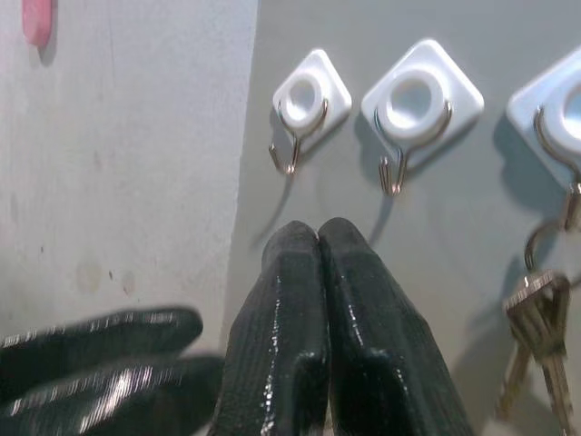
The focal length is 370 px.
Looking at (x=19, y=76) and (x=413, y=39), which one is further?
(x=19, y=76)

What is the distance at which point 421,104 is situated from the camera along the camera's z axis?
0.148m

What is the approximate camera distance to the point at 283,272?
2.80 inches

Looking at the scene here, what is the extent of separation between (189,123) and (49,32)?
314mm

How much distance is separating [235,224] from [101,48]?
26.9cm

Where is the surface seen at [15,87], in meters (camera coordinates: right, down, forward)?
(-0.426, -0.196, 0.577)

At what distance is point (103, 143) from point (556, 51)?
379mm

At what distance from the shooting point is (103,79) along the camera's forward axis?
372 mm

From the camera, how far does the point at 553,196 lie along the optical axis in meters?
0.122

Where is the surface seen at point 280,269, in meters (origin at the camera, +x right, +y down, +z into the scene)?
(-0.002, 0.011, 0.072)

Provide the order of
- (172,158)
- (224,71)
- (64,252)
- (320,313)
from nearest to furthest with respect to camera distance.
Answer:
1. (320,313)
2. (224,71)
3. (172,158)
4. (64,252)

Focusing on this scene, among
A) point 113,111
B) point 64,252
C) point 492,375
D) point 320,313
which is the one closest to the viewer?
point 320,313

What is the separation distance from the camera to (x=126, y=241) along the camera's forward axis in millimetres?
351

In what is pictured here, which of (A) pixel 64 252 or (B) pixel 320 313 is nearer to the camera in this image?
(B) pixel 320 313

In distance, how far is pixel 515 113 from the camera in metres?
0.129

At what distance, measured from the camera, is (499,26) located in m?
0.131

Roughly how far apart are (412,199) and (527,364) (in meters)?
0.071

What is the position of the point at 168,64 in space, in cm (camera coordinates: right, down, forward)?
(-9.5, -11.7, 29.0)

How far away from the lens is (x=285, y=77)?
0.661 feet

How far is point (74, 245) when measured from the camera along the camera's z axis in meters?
0.442

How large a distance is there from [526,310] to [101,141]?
391 mm

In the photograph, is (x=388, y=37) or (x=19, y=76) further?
(x=19, y=76)

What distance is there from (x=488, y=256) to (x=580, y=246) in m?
0.027
